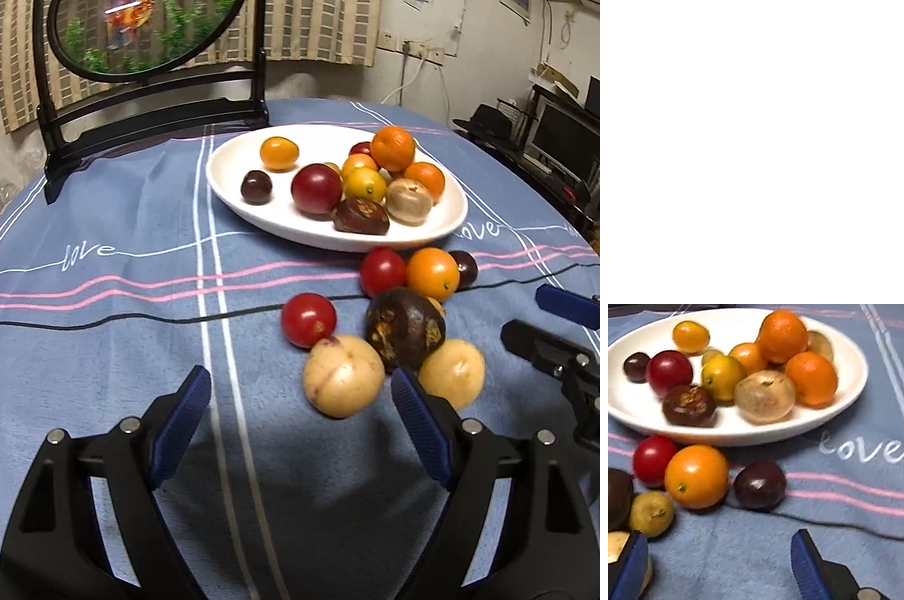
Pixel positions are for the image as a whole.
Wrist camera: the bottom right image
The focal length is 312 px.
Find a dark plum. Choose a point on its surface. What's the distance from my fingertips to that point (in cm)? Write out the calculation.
Where the fingertips would meet: at (724, 544), depth ≈ 12.9 cm
Dark plum: at (759, 484), depth ≈ 17.3 cm
Ahead = object depth - fingertip depth = 17.3 - 12.9 = 4.4 cm
Right of the fingertips ≈ 2.1 cm
Down from the fingertips ≈ -2.2 cm
Distance = √(ahead² + right² + down²) = √(4.4² + 2.1² + (-2.2)²) = 5.3 cm
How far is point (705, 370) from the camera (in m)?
0.24
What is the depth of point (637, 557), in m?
0.11
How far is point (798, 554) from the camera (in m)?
0.11
